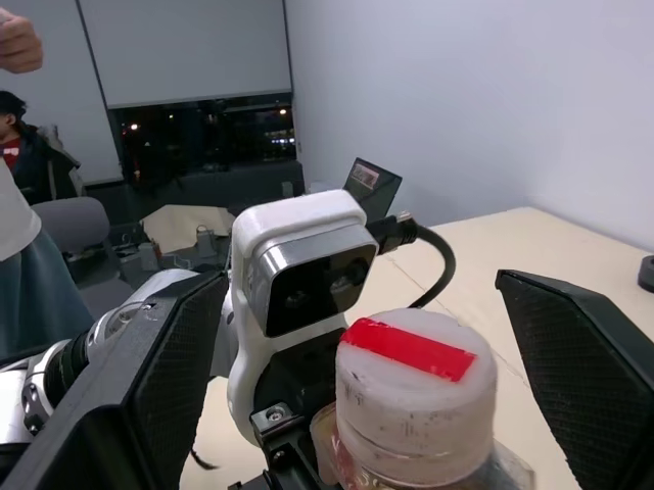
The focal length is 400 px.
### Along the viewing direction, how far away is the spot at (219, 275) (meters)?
0.098 m

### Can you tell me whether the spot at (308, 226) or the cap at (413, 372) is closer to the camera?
The cap at (413, 372)

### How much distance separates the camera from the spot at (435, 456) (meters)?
0.083 m

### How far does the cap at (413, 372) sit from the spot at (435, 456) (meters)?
0.017 m

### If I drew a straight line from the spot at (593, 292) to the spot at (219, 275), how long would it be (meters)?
0.082 m

